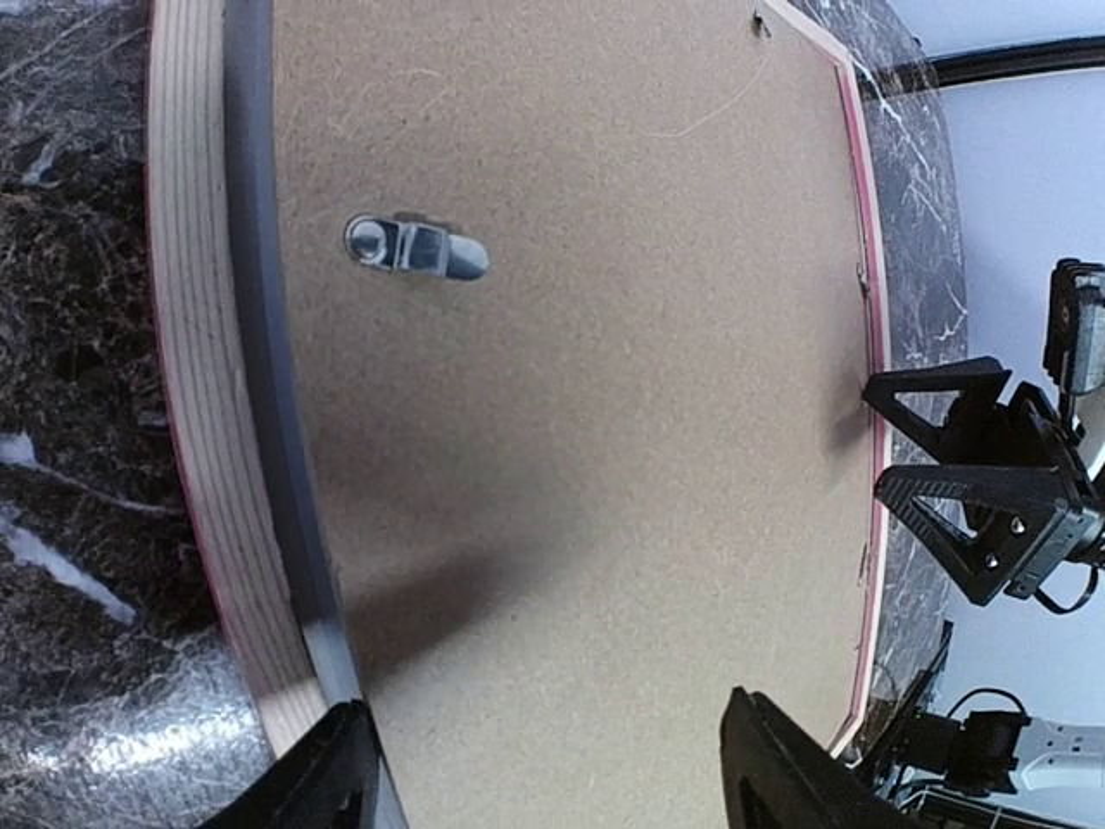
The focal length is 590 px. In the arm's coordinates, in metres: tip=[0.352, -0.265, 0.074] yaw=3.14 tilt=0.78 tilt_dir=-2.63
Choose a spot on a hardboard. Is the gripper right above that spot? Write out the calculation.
Hardboard: pixel (593, 453)
Where the gripper would land: (442, 660)
Error right in the image ~ 0.047 m
Error up in the image ~ 0.041 m
Image right, in the arm's axes = (cos(yaw), sin(yaw)) = (cos(3.14), sin(3.14)) = (-1.000, 0.002)
Image up, in the arm's axes = (-sin(yaw), cos(yaw)) = (-0.002, -1.000)
Move = error right * image right + error up * image up = 0.047 * (-1.000, 0.002) + 0.041 * (-0.002, -1.000) = (-0.047, -0.041) m
New position = tip + move = (0.352, -0.265) + (-0.047, -0.041) = (0.305, -0.306) m
Distance to move = sqrt((-0.047)**2 + (-0.041)**2) = 0.062 m
Lined up (within 0.02 m)? 0.062 >= 0.02, so no
